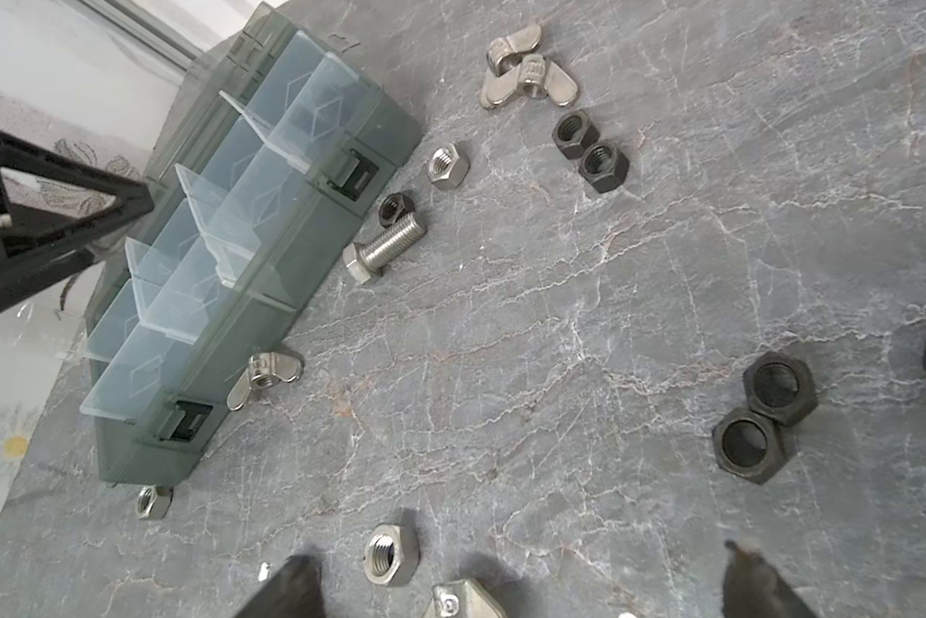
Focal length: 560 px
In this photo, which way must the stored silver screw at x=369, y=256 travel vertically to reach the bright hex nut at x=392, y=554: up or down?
down
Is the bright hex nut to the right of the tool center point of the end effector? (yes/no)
No.
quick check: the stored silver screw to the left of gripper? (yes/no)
Yes.
